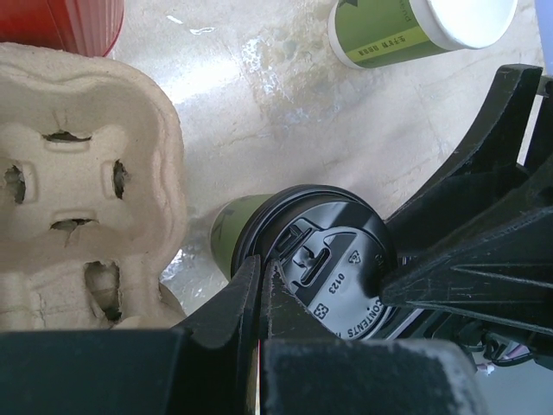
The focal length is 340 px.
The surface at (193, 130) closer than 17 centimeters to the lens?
No
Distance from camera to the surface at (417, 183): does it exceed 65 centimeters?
No
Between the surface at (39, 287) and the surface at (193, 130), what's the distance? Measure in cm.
Somewhere around 14 centimeters.
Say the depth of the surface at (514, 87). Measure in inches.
Somewhere near 6 inches.
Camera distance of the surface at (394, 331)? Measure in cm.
Approximately 36 centimeters.
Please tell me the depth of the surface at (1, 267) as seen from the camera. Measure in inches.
I'd say 6 inches.
